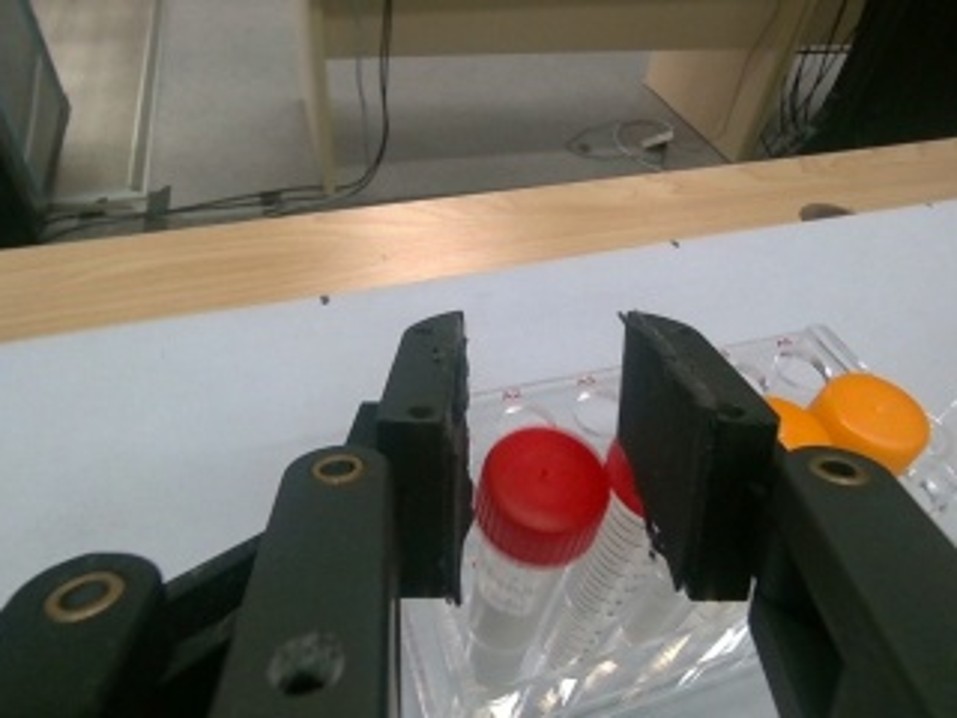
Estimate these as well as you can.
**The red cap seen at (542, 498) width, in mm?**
roughly 17 mm

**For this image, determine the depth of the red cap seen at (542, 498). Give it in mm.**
Roughly 87 mm.

